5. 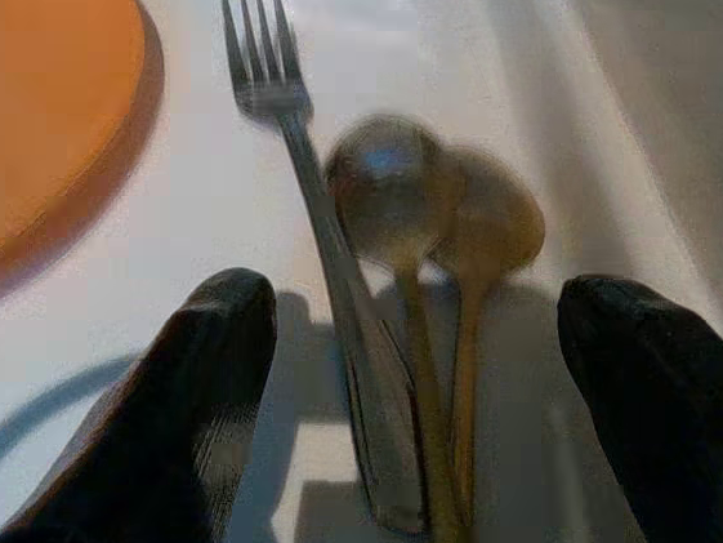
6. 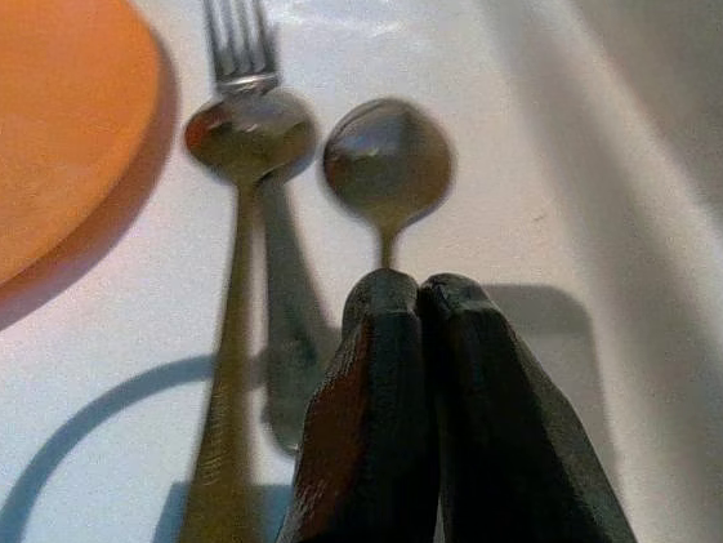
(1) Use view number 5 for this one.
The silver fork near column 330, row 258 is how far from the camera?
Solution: Roughly 13.8 cm.
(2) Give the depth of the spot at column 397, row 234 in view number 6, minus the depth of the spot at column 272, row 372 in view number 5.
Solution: 3.2 cm.
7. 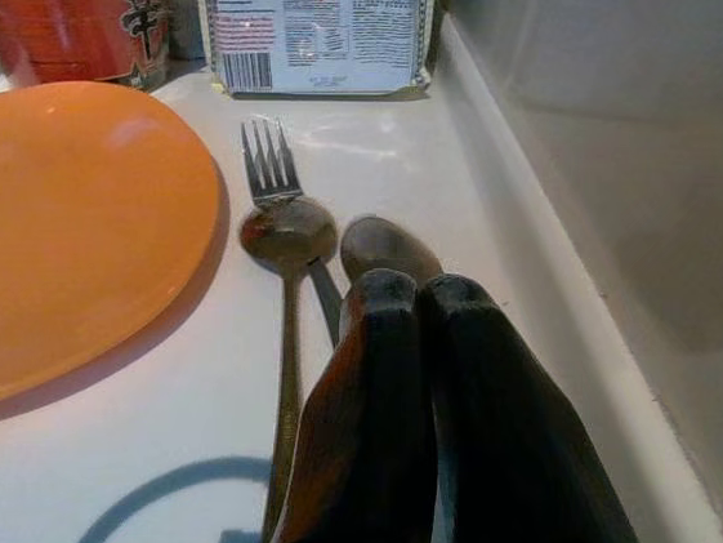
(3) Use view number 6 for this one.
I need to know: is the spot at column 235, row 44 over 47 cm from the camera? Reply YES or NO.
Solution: NO.
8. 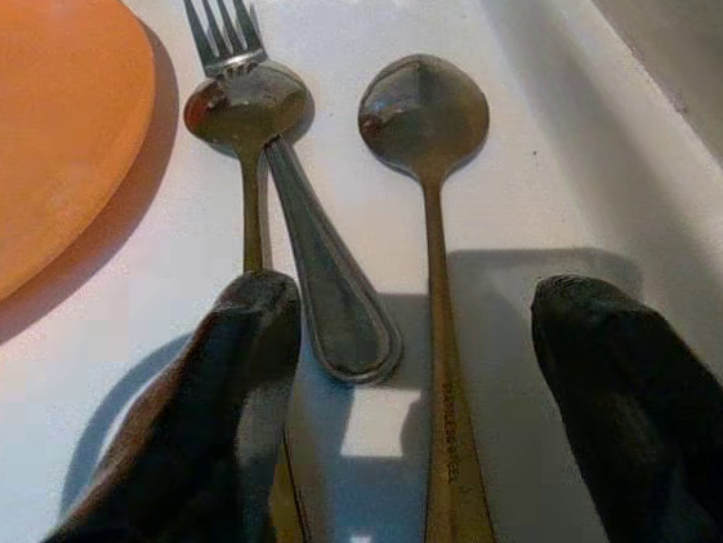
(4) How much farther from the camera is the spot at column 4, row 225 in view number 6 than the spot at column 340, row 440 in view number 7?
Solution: 7.6 cm.
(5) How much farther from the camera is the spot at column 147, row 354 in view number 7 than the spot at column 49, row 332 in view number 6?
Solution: 5.7 cm.
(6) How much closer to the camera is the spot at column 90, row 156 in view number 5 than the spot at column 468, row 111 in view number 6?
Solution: 4.9 cm.
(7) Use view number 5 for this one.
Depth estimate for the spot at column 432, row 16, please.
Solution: Roughly 23.4 cm.
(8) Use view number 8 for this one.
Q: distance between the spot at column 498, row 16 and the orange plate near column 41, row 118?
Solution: Roughly 17.0 cm.
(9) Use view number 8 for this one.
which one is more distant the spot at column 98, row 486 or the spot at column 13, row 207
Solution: The spot at column 13, row 207.
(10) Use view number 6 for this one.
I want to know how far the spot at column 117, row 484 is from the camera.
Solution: Roughly 10.6 cm.
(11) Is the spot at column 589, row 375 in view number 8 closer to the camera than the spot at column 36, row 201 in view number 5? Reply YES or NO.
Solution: YES.
